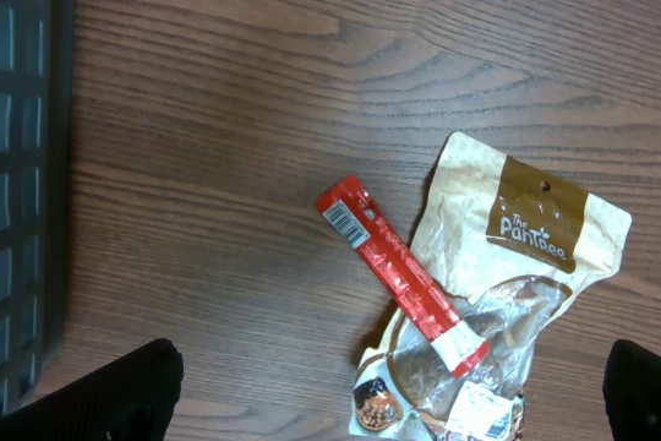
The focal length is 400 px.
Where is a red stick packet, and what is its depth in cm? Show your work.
Location: (398, 276)
Edges: (332, 188), (475, 366)
Size in the image = sqrt((475 - 332)^2 + (366 - 188)^2) = 228 px
True size: about 16.0 cm
Distance = focal length * true size / size in the image = 400 * 16.0 / 228 = 28.1 cm
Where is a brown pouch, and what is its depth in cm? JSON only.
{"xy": [533, 246], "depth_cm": 26.9}
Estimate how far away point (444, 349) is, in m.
0.28
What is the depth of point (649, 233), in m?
0.31
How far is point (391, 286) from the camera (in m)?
0.27
